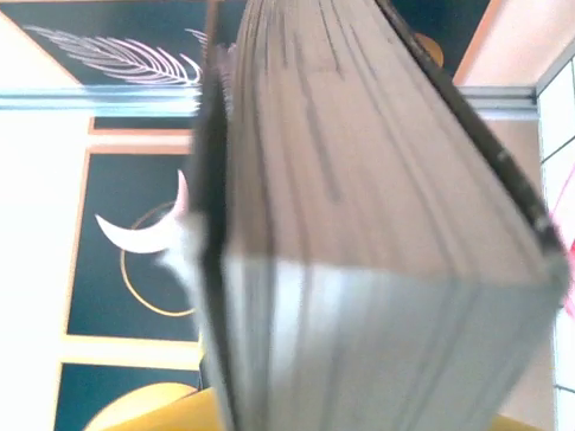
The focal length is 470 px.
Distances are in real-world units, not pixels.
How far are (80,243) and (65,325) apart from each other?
13.7 centimetres

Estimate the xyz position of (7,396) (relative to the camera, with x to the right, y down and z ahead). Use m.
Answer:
(-0.465, 0.301, 0.782)

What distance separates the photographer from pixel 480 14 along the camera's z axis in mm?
561

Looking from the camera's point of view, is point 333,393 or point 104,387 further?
point 104,387

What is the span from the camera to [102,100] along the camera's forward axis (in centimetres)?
81.6

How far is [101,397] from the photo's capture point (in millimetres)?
745

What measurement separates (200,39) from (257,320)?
655 mm

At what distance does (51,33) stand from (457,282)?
2.470ft

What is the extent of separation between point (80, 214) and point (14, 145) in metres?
0.193

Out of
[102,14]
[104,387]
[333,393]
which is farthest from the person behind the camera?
[104,387]

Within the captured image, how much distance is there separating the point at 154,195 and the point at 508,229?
778mm

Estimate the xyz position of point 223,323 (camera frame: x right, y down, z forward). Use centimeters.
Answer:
(-0.7, 1.1, 4.8)

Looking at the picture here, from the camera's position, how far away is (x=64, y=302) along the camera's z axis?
78.6cm

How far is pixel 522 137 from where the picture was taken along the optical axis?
0.727 metres

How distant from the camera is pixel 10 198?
0.844 m

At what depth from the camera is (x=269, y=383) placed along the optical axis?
49 millimetres

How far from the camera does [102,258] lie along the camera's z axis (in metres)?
0.785

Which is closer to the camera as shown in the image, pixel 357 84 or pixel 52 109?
pixel 357 84

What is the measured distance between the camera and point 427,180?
5.1 cm

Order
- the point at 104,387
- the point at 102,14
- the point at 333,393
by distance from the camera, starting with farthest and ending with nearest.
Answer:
the point at 104,387, the point at 102,14, the point at 333,393

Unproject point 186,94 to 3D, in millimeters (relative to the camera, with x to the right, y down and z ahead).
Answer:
(-167, -202, 788)

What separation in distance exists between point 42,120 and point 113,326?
0.393 meters

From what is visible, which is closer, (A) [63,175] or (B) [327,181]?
(B) [327,181]
